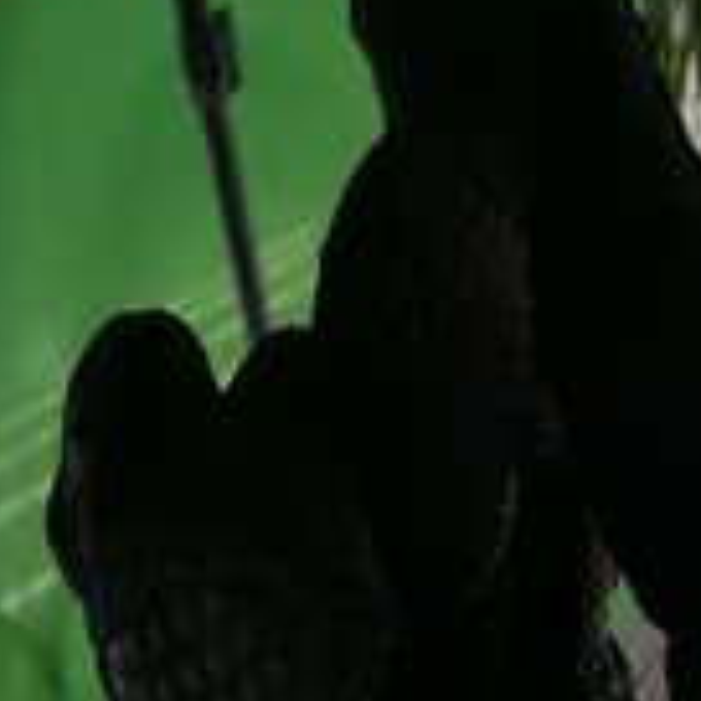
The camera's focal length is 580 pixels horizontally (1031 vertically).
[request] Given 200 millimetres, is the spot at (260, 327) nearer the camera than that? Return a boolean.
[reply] false
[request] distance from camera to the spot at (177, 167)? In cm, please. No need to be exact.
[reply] Somewhere near 121 centimetres.
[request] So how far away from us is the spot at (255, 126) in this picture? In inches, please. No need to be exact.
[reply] Its depth is about 46 inches.
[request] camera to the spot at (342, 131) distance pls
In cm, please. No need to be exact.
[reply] Around 121 centimetres.
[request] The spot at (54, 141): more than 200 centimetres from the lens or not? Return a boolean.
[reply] false
